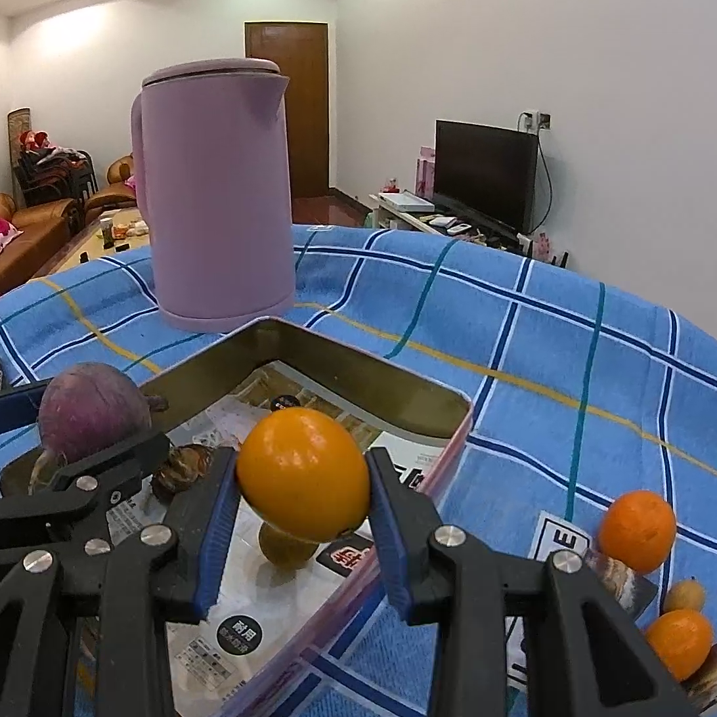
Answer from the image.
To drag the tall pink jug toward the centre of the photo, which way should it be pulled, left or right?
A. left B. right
B
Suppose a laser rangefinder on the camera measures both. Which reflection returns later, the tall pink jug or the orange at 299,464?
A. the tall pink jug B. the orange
A
